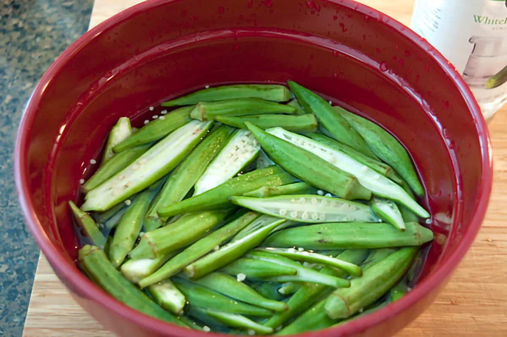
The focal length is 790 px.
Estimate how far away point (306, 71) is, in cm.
50.3
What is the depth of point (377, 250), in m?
0.435
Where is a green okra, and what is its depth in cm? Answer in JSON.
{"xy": [349, 236], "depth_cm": 42.9}
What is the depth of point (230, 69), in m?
0.510
